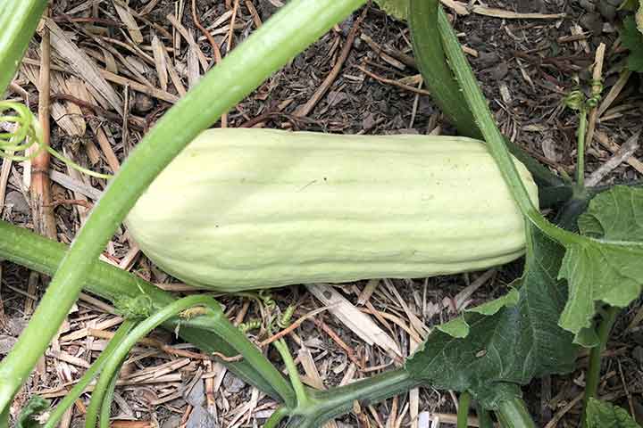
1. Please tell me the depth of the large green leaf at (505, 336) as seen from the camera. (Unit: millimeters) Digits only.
614
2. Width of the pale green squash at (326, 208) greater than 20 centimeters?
no
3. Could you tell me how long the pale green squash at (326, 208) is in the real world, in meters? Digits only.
0.223
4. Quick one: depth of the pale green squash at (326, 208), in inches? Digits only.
23.4
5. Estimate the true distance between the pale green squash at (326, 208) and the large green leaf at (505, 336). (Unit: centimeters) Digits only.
12.4
